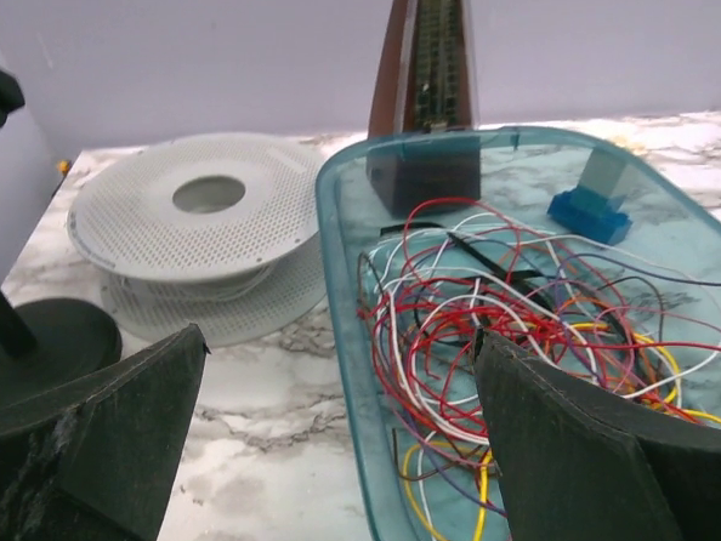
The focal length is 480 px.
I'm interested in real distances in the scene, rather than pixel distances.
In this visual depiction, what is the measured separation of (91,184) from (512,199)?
37.9 cm

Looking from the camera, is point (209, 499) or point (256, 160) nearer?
point (209, 499)

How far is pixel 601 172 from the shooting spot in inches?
15.21

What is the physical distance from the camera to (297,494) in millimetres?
257

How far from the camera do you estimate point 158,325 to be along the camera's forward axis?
0.34 metres

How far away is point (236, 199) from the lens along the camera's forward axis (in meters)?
0.38

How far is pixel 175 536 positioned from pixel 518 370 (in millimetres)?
217

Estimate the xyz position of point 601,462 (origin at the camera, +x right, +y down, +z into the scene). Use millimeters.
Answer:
(37, 30, 72)

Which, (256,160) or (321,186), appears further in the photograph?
(256,160)

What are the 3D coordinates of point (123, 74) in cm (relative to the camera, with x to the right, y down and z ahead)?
(-26.0, -21.5, 52.0)

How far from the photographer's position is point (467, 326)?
1.070ft

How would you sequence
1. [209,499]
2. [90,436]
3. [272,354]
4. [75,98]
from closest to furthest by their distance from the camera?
[90,436]
[209,499]
[272,354]
[75,98]

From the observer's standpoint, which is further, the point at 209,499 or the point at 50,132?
the point at 50,132

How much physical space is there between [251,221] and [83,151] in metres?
0.35

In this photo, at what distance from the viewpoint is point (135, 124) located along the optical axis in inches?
21.91

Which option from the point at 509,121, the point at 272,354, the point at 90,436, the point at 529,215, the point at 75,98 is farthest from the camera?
the point at 509,121

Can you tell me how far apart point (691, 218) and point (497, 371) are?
10.04 inches

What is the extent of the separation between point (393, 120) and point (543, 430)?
1.190 feet

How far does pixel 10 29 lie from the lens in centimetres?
47.7

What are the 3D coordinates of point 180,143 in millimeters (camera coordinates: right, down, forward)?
(-159, -112, 420)

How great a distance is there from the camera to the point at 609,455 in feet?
0.23

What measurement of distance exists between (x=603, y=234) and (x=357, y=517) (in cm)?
31.5

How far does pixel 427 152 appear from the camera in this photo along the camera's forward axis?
0.41 m
